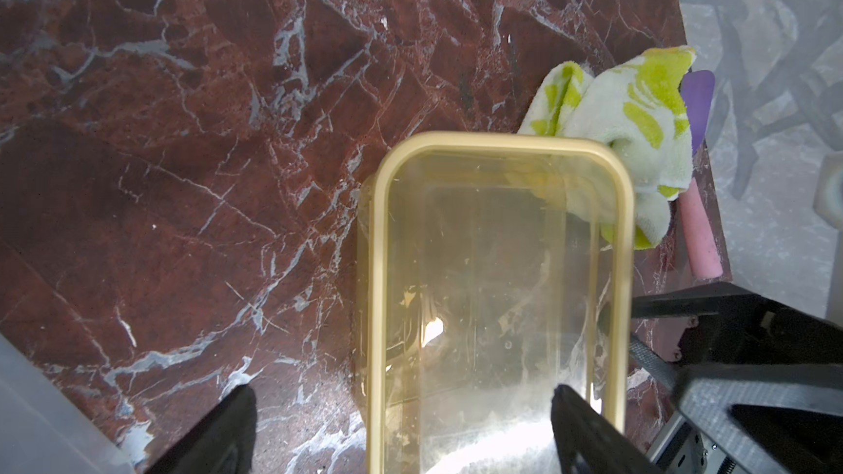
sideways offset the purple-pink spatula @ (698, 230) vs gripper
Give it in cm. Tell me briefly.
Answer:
Best guess: 30.4 centimeters right.
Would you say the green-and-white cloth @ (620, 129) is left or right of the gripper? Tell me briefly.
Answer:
I'd say right.
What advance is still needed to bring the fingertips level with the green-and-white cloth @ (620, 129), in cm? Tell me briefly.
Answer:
14.4 centimeters forward.
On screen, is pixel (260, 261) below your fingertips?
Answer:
No.
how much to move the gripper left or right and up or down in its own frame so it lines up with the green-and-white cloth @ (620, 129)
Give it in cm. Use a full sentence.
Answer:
It's 13.4 centimeters right and 4.1 centimeters up in the gripper's frame.
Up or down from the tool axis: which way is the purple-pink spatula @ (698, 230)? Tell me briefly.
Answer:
Move down.
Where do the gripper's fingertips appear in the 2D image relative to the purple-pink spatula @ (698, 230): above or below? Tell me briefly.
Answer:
The gripper's fingertips appear below the purple-pink spatula @ (698, 230) in the 2D image.
